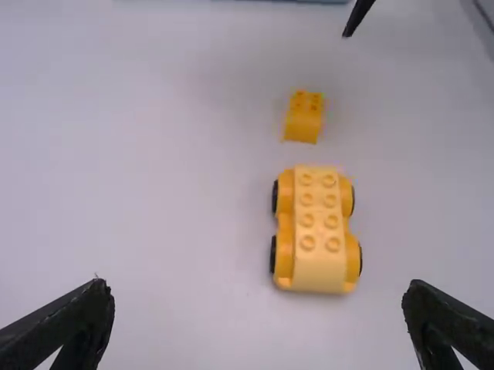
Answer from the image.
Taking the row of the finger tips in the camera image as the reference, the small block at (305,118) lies above it.
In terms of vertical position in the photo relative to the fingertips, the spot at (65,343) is further down.
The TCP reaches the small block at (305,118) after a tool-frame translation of 0.047 m to the right, 0.008 m up and 0.207 m forward.
